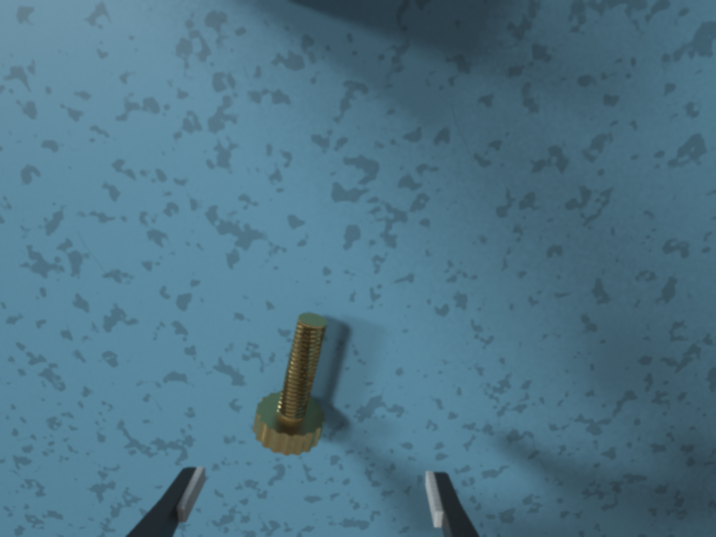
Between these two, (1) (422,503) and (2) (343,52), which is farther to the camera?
(1) (422,503)

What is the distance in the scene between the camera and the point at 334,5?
151mm

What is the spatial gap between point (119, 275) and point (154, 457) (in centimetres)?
9.2

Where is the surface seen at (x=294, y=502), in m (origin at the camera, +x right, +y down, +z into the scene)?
(-0.031, 0.115, 0.221)

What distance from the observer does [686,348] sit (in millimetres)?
192

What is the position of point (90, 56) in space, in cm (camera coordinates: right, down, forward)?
(-9.3, -7.4, 15.7)

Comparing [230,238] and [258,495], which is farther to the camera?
[258,495]

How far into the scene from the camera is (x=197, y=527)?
0.744ft

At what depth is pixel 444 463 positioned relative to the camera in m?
0.212

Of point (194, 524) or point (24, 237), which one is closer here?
point (24, 237)

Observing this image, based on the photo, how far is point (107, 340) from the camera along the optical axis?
19.3 cm

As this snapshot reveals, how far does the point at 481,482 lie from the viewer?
0.216 meters

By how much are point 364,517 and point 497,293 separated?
132mm

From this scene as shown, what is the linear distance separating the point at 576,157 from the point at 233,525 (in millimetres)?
231

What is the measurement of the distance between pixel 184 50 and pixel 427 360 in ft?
0.497

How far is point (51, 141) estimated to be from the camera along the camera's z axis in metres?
0.166

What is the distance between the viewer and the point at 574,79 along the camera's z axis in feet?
0.518
